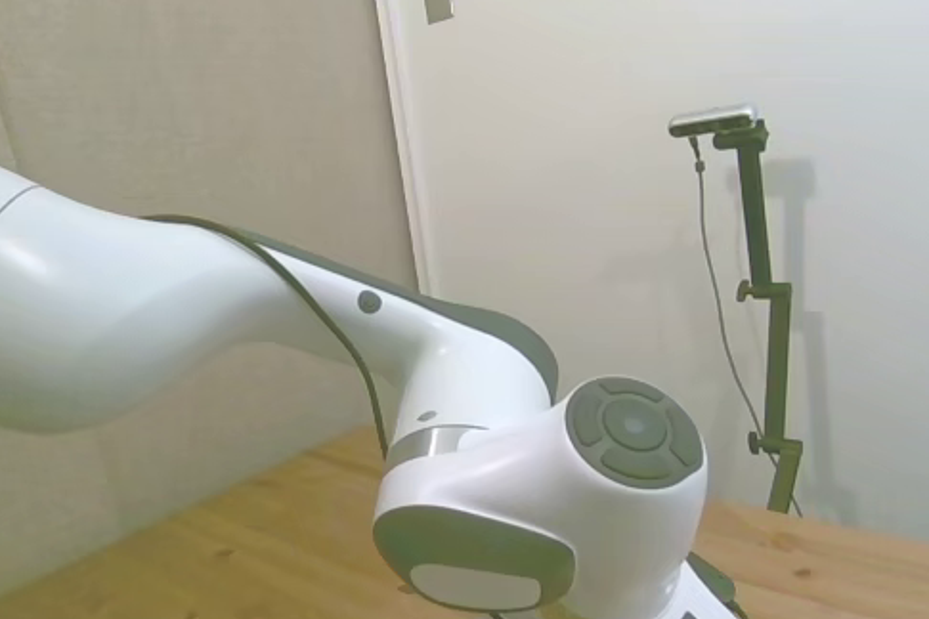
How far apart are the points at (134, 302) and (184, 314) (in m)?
0.027
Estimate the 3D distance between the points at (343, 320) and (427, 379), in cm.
6.0
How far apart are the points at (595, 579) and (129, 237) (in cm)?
29.1
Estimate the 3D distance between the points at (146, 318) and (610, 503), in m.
0.229
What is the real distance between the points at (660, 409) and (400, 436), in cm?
14.5
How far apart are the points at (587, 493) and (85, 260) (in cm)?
24.9
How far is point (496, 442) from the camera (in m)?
0.386
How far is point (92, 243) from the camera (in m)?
0.331
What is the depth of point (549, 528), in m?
0.377
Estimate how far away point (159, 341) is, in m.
0.344
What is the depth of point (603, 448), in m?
0.356
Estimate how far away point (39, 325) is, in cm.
30.9
